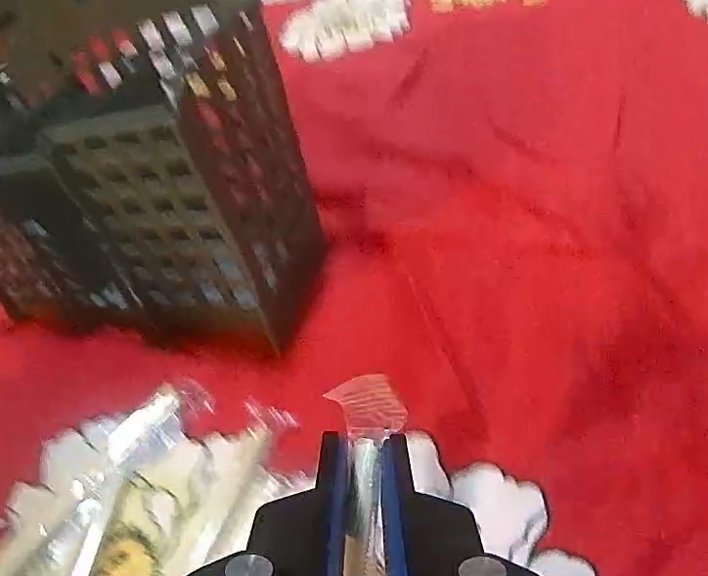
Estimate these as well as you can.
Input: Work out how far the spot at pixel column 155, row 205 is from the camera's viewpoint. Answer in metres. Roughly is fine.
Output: 0.20
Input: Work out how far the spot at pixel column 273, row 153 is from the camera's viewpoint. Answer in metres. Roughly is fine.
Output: 0.22
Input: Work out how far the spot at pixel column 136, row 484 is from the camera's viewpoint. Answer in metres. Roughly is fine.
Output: 0.20
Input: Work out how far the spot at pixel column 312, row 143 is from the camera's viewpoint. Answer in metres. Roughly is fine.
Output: 0.33
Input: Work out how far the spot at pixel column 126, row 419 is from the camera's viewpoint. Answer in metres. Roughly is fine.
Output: 0.22
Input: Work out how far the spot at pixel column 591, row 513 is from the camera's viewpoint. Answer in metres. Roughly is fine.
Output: 0.16
